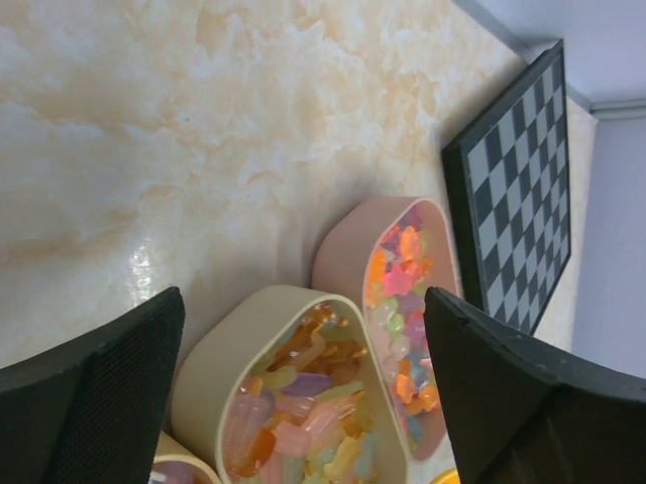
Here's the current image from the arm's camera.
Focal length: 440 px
### How far into the scene is point <301, 76>, counting from the camera?
23.8 centimetres

### How far into the scene is point <596, 361>, counting from the camera?
88.6 centimetres

### How far into the scene is point <28, 169>, counting from the camera?
14.4 centimetres

### How far into the scene is point <287, 206>, counting from the camera?
24.0 centimetres

